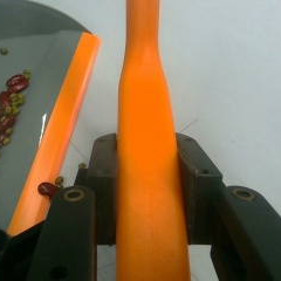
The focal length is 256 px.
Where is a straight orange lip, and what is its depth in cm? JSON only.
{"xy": [59, 123], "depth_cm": 17.9}
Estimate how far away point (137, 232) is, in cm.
7.6
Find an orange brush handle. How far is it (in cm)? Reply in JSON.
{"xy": [148, 145], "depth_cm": 9.2}
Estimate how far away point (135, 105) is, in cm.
10.7
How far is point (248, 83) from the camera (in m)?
0.21
